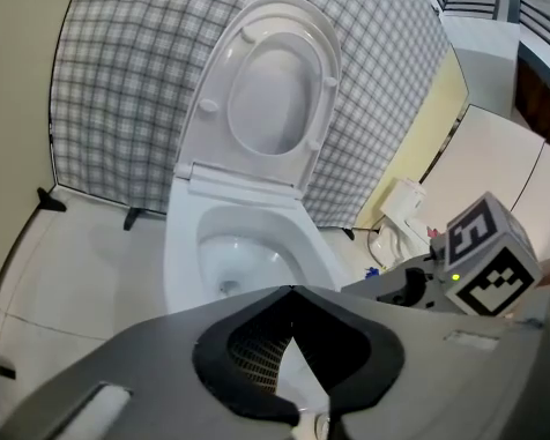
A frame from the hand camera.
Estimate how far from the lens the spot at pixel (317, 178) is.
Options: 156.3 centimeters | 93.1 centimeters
93.1 centimeters
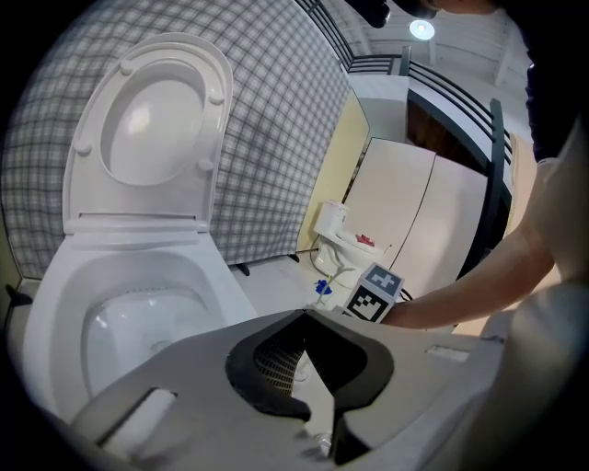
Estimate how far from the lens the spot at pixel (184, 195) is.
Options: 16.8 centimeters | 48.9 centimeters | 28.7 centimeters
28.7 centimeters
